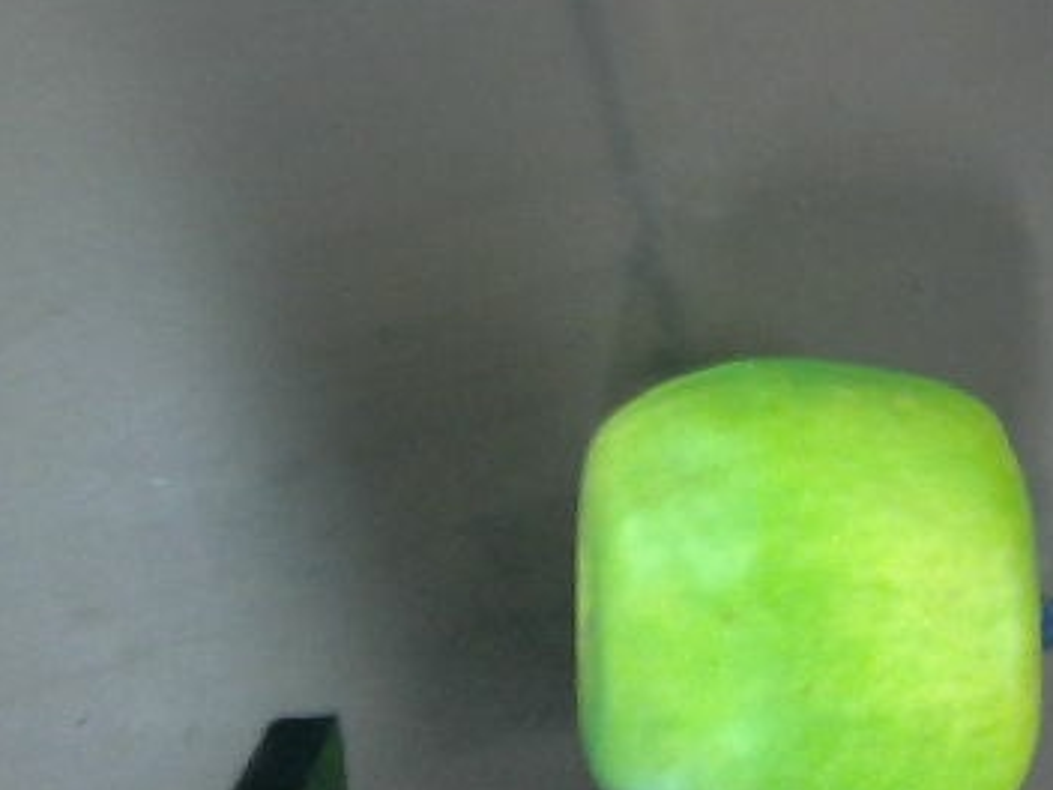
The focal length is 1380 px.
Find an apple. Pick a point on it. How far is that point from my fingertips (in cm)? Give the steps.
Where the fingertips would meet: at (776, 727), depth: about 16.0 cm
Apple: at (812, 582), depth: about 19.9 cm
Forward = object depth - fingertip depth = 19.9 - 16.0 = 3.9 cm
Right of the fingertips: about 0.8 cm
Down from the fingertips: about -0.7 cm
Distance = sqrt(forward^2 + right^2 + down^2) = sqrt(3.9^2 + 0.8^2 + (-0.7)^2) = 4.0 cm
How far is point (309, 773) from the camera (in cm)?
13.1
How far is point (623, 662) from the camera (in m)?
0.203
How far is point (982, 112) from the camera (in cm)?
24.9
